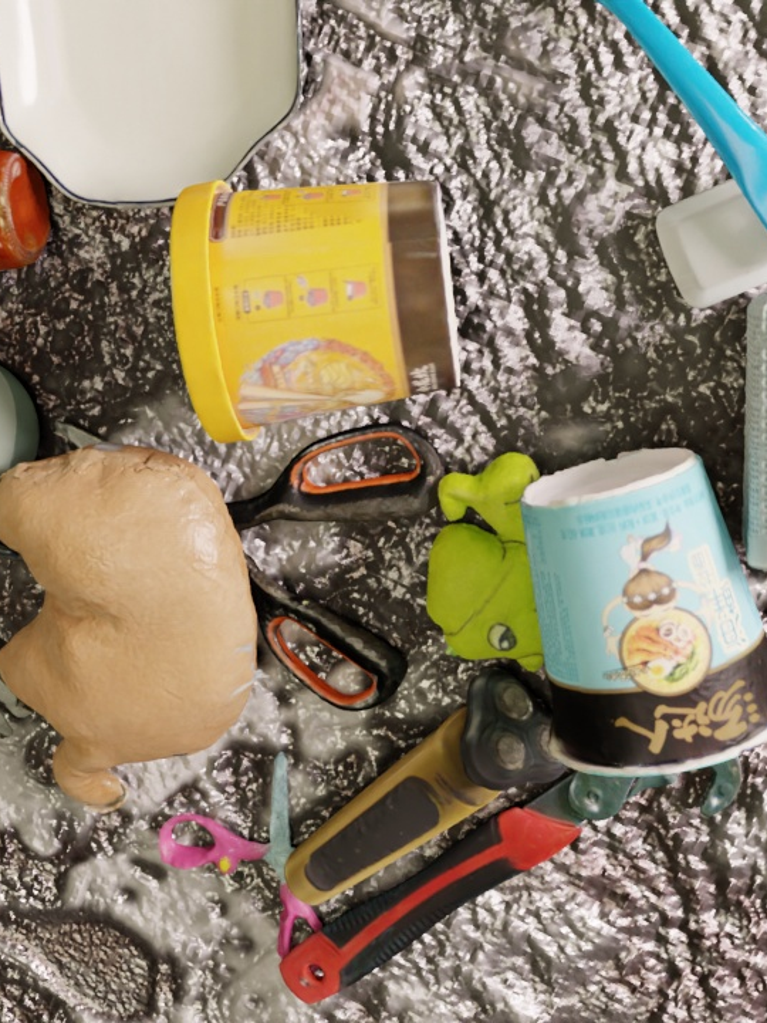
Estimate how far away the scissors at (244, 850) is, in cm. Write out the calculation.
Edges: (197, 814), (282, 956)
True span across the view: about 9.2 cm
Apparent span = sqrt((282 - 197)^2 + (956 - 814)^2) = 165 px
Focal length: about 1300 px
Depth = focal length * true span / apparent span = 1300 * 9.2 / 165 = 72.5 cm
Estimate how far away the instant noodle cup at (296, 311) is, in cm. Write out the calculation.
Edges: (172, 311), (454, 311)
True span across the view: about 12.8 cm
Apparent span = 454 - 172 = 282 px
Depth = focal length * true span / apparent span = 1300 * 12.8 / 282 = 59.0 cm
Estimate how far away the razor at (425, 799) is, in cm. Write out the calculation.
Edges: (285, 864), (548, 724)
True span across the view: about 15.0 cm
Apparent span = sqrt((548 - 285)^2 + (864 - 724)^2) = 298 px
Depth = focal length * true span / apparent span = 1300 * 15.0 / 298 = 65.4 cm
